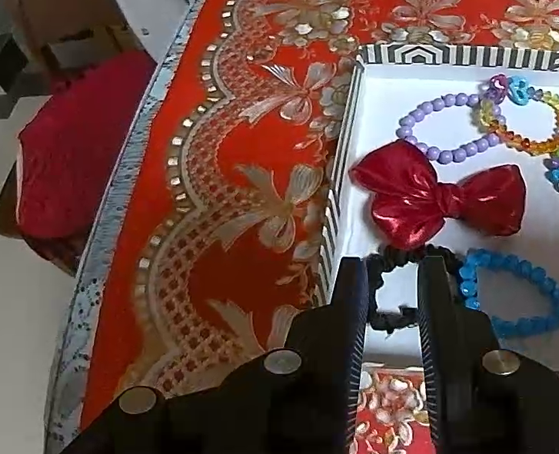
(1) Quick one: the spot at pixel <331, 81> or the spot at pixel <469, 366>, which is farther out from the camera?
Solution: The spot at pixel <331, 81>.
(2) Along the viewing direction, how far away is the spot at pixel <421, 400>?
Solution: Approximately 9.7 inches.
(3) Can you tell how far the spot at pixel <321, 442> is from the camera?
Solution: Approximately 2.8 inches.
